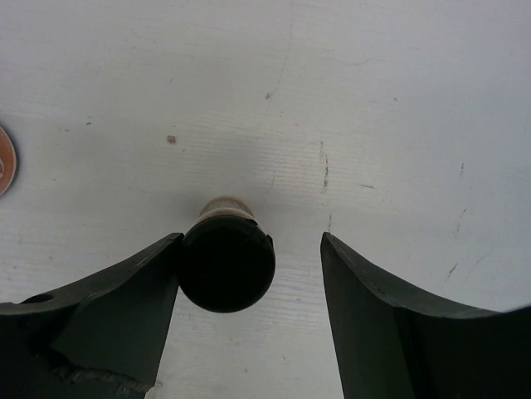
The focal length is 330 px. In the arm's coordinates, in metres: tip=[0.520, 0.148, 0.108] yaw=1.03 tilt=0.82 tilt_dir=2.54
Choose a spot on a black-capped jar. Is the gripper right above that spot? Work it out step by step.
Black-capped jar: at (226, 265)
Where the gripper would land: (252, 240)
Gap right in the image ~ -0.011 m
Gap up in the image ~ -0.007 m
Image right, in the arm's axes = (cos(yaw), sin(yaw)) = (cos(1.03), sin(1.03)) = (0.515, 0.857)
Image up, in the arm's axes = (-sin(yaw), cos(yaw)) = (-0.857, 0.515)
Move = gap right * image right + gap up * image up = -0.011 * (0.515, 0.857) + (-0.007) * (-0.857, 0.515) = (0.000, -0.013) m
Goal = tip + move = (0.520, 0.148) + (0.000, -0.013) = (0.520, 0.135) m
Length of the move = sqrt(0.000**2 + (-0.013)**2) = 0.013 m
Lined up (within 0.02 m)? 0.013 < 0.02, so yes
